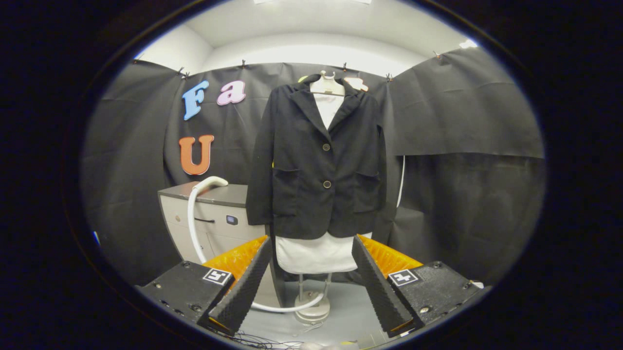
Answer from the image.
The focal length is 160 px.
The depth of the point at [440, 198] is 67.2 cm.
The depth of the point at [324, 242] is 46.1 cm.
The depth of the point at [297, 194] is 45.8 cm.
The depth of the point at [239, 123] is 85.1 cm.
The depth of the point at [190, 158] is 80.4 cm.
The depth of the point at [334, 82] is 52.1 cm.
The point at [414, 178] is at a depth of 91.5 cm.
